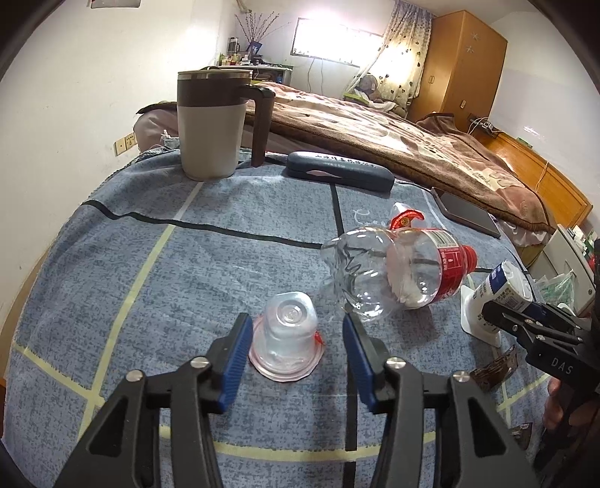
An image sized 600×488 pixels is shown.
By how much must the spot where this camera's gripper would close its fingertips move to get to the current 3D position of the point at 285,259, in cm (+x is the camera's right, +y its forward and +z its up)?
(-0.8, 5.4, 3.4)

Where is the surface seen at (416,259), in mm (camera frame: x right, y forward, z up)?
(76, 134, 0)

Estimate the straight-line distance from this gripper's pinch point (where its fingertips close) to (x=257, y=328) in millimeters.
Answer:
28

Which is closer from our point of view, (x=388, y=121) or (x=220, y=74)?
(x=220, y=74)

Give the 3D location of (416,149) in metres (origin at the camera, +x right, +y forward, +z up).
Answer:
(0.525, 0.833, 0.480)

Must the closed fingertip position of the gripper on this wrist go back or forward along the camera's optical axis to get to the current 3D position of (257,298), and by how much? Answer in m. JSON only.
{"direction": "forward", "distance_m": 0.025}

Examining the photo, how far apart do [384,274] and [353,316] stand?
0.035m

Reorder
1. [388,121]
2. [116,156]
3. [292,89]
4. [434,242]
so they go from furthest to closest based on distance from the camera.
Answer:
[292,89] > [388,121] > [116,156] > [434,242]

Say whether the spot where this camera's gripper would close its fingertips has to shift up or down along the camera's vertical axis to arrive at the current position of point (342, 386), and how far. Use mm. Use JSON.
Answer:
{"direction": "down", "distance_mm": 41}

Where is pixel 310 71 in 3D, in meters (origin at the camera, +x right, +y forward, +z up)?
(0.153, 1.989, 2.128)

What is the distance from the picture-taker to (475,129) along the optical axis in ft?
4.524

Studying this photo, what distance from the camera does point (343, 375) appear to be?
12.7 cm

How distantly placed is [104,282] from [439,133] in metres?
2.276

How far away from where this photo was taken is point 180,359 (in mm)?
114

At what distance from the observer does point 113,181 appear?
186mm

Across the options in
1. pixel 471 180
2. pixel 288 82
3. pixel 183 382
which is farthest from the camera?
pixel 288 82

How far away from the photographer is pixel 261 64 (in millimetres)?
1796

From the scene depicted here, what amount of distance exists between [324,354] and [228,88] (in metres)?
0.253

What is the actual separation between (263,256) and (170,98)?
1.818 m

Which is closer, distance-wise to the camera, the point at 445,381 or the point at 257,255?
the point at 445,381

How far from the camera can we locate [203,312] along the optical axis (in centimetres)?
14.0

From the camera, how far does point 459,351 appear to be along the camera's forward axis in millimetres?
146

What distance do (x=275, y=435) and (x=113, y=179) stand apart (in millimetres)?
283

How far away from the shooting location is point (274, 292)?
0.161 m

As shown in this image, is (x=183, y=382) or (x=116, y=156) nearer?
(x=183, y=382)

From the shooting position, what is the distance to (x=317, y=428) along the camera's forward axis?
4.04 inches

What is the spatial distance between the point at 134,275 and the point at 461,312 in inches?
11.19
